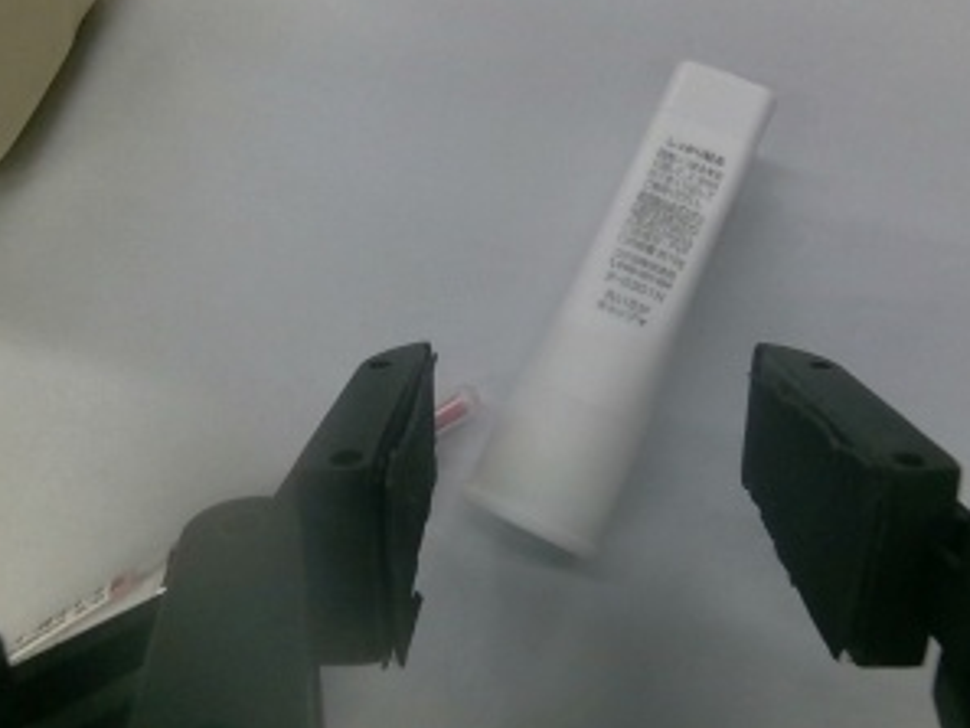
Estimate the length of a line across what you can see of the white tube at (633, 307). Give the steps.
True span ≈ 8.9 cm
Opposite edges: (522, 531), (747, 81)
Apparent span = √((747 - 522)² + (531 - 81)²) = 503 px
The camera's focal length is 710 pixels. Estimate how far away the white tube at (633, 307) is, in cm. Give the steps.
Depth = focal length · true span / apparent span = 710 · 8.9 / 503 = 12.6 cm
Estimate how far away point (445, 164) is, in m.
0.148
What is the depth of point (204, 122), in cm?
15.3
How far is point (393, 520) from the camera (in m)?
0.071
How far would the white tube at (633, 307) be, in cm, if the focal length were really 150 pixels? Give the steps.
Depth = focal length · true span / apparent span = 150 · 8.9 / 503 = 2.7 cm
